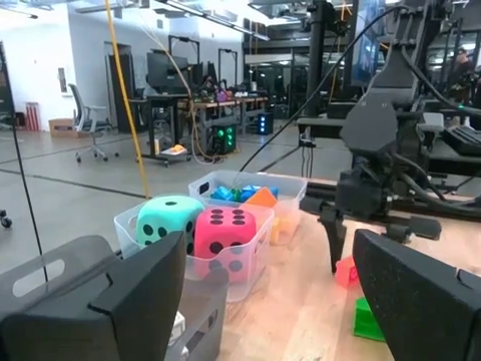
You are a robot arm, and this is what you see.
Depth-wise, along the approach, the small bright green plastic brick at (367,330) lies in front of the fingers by 17.6 centimetres.
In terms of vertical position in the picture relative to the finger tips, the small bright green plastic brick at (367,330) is further down.
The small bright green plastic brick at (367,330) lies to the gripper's right.
